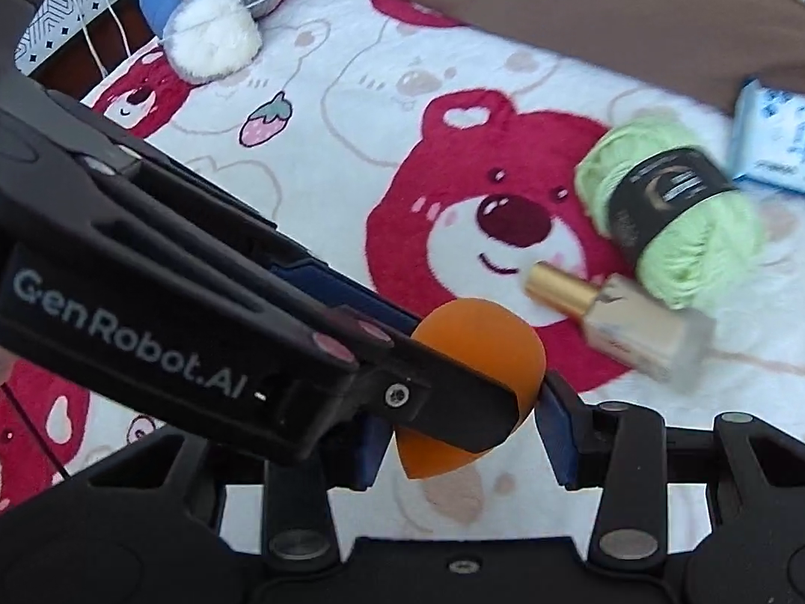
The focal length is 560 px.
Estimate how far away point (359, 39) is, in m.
0.577
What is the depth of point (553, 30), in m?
0.446
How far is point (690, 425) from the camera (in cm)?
25.5
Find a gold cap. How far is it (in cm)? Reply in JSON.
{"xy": [571, 296], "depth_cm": 30.5}
